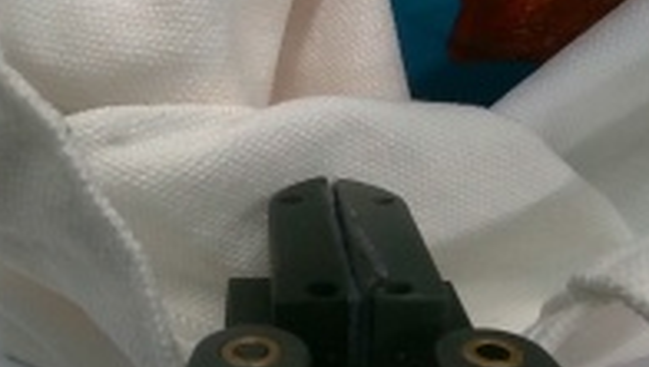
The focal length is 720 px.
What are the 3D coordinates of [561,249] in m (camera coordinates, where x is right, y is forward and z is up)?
(0.046, 0.143, -0.013)

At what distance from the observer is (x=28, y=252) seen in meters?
0.094

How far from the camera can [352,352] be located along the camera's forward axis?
0.276 ft

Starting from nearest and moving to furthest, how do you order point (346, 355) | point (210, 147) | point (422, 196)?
1. point (346, 355)
2. point (210, 147)
3. point (422, 196)

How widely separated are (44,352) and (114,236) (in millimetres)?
52

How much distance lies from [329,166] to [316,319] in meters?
0.039

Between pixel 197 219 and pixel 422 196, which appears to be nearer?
pixel 197 219

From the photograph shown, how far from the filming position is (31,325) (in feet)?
0.356

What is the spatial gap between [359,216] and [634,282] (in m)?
0.039

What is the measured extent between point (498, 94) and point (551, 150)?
39 mm

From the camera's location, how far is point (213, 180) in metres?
0.104

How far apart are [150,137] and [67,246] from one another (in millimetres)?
22

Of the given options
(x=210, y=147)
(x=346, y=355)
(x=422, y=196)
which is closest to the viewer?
(x=346, y=355)

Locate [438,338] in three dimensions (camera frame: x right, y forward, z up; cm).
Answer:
(1.3, 8.3, -1.8)

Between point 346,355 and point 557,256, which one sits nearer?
point 346,355

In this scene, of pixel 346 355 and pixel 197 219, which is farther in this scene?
pixel 197 219

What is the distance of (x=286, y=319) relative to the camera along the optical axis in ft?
0.272

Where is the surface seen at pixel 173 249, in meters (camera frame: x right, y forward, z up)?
(-0.023, 0.107, -0.010)

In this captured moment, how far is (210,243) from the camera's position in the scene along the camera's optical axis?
11.0cm

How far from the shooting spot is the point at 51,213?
0.088 metres

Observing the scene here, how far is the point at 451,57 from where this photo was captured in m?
0.163

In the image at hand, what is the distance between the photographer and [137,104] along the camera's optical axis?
109 mm

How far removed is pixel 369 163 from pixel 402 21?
0.134 ft
